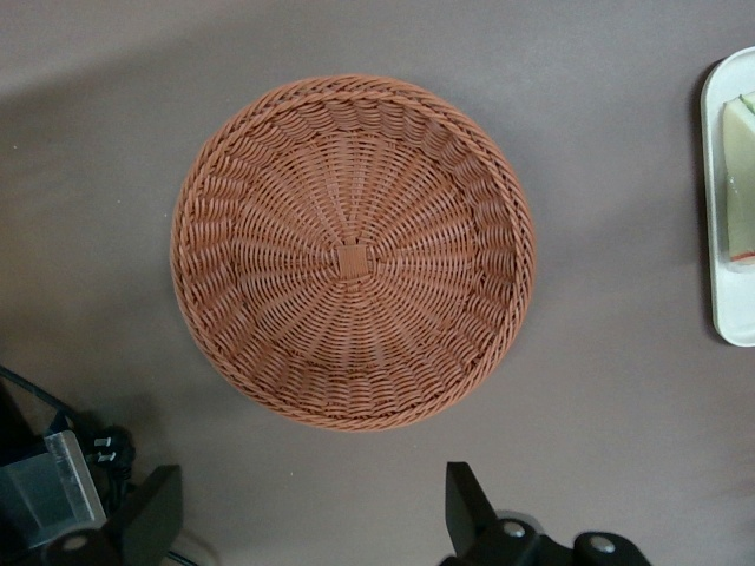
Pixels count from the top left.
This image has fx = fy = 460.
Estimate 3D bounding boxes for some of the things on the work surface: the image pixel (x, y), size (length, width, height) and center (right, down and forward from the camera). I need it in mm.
- brown wicker basket: [349, 252], [282, 280, 61], [-19, -16, 393] mm

